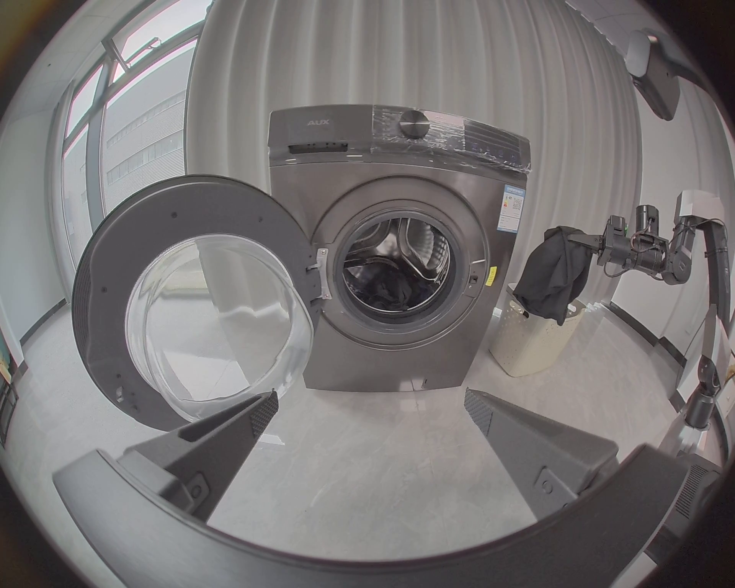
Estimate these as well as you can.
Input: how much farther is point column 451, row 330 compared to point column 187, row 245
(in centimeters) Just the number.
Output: 35.1
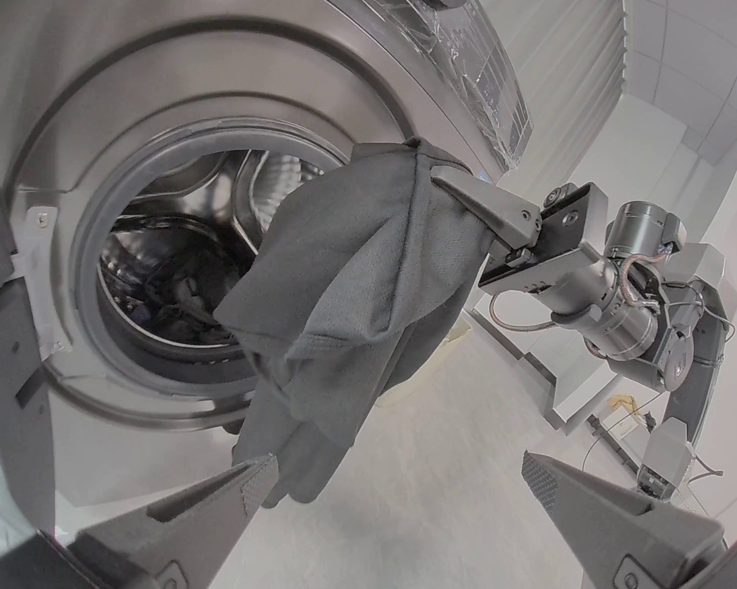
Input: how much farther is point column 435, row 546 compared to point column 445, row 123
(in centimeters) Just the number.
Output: 23.2
